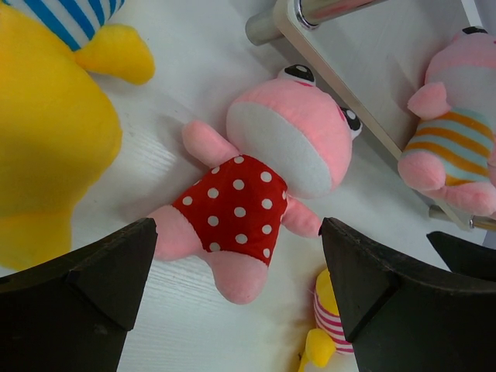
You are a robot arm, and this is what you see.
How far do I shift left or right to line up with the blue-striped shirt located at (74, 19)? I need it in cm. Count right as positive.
-7.3
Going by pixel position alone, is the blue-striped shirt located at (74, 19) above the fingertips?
yes
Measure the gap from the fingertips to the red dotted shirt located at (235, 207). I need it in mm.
64
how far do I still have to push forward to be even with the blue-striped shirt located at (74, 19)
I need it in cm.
6.4
